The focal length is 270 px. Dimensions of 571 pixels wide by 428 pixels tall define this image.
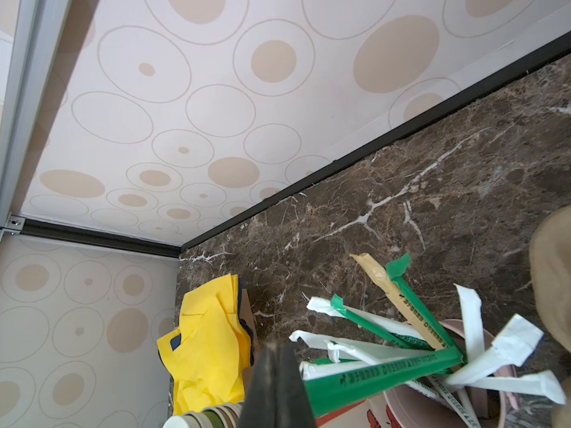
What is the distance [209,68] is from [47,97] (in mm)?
221

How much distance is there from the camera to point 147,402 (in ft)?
2.31

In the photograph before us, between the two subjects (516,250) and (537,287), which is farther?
(516,250)

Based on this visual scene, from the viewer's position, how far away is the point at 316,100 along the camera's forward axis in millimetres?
407

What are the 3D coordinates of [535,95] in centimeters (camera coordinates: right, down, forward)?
(29.4, -13.0, 32.7)

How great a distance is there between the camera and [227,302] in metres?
0.51

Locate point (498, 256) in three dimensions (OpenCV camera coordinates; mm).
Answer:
(241, 45, 317)

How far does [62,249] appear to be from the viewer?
2.188ft

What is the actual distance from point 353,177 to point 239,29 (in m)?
0.27

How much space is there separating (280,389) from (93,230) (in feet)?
2.68

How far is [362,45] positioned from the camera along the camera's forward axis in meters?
0.34

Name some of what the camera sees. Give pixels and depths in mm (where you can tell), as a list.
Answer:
- green wrapped straw [383, 377]: 136 mm
- pink cup [447, 412]

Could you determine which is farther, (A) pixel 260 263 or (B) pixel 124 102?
(A) pixel 260 263

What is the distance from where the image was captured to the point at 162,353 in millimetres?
594

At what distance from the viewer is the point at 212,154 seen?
0.49 meters

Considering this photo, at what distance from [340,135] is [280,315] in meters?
0.32

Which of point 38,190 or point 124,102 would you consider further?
point 38,190

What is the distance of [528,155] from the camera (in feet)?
1.04
